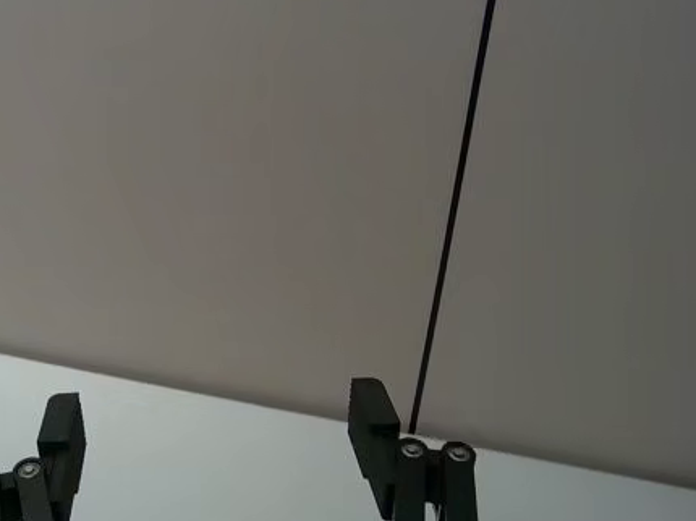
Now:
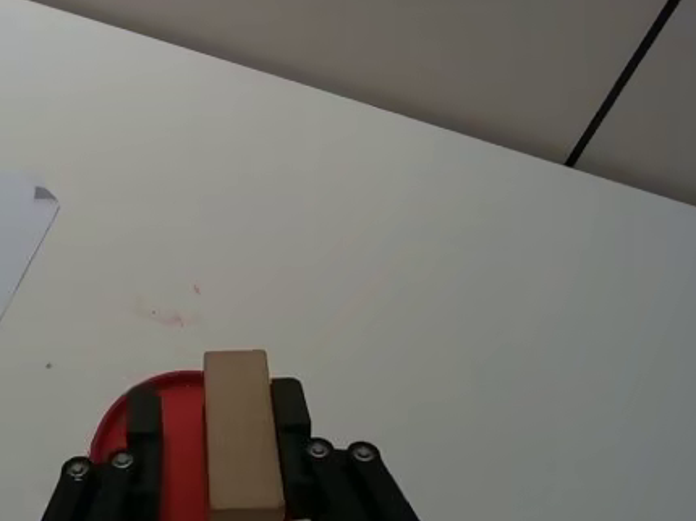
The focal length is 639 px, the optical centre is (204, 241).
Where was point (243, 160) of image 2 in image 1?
[167, 473]
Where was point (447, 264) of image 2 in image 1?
out of view
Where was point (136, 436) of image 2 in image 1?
out of view
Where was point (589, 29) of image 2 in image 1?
[397, 340]
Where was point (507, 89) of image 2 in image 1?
[356, 384]
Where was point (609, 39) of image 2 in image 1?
[411, 345]
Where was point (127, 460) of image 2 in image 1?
out of view
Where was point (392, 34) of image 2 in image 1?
[267, 355]
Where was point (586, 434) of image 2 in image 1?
out of view
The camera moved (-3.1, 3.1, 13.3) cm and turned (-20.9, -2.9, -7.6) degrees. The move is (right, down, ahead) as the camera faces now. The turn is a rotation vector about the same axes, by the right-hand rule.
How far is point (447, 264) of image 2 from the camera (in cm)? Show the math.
Same point in image 1: out of view, so can't triangulate
Depth: about 28.6 cm
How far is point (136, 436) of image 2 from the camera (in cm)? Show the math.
Same point in image 1: out of view, so can't triangulate
Depth: about 15.6 cm
